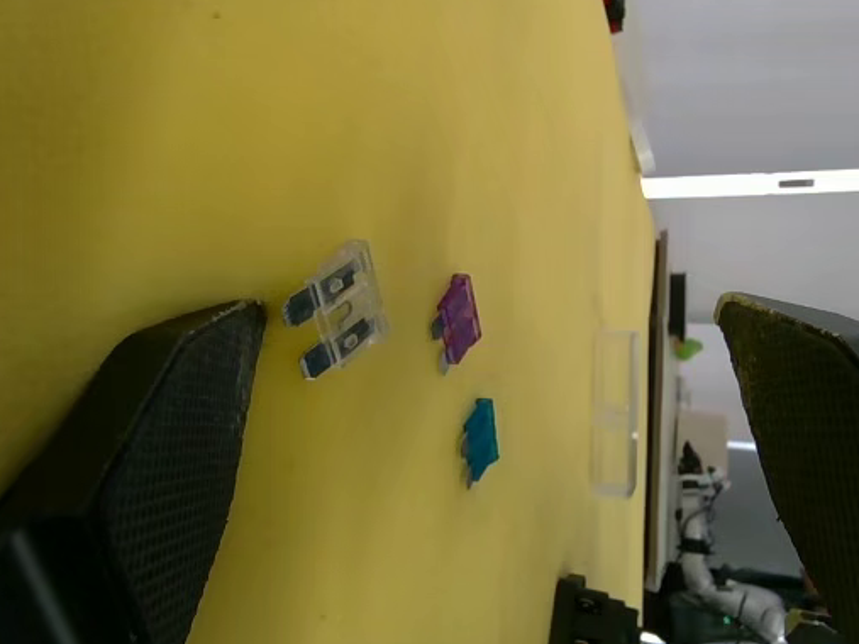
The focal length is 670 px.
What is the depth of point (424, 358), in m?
0.149
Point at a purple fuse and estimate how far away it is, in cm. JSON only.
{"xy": [456, 326], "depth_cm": 16.3}
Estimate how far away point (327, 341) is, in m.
0.107
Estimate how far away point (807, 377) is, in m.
0.075
